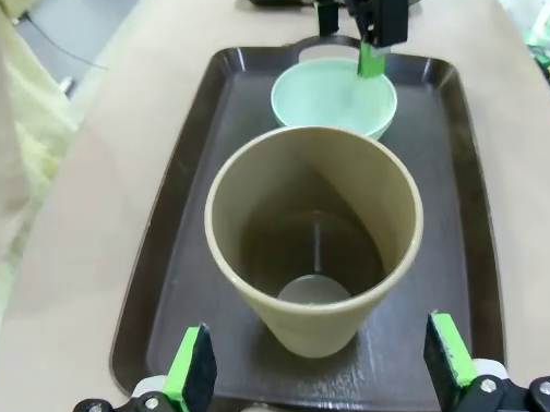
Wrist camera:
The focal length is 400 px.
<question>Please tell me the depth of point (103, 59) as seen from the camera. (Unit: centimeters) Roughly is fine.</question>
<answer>Around 199 centimeters</answer>
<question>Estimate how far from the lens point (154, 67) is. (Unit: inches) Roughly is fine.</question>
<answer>Around 19 inches</answer>
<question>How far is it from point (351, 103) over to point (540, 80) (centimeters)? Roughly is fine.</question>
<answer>Around 30 centimeters</answer>
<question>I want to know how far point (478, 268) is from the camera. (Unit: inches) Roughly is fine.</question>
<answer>Around 11 inches</answer>
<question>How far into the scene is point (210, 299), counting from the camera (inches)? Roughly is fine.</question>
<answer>Around 12 inches</answer>
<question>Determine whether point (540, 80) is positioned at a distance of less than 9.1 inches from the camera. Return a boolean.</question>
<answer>False</answer>
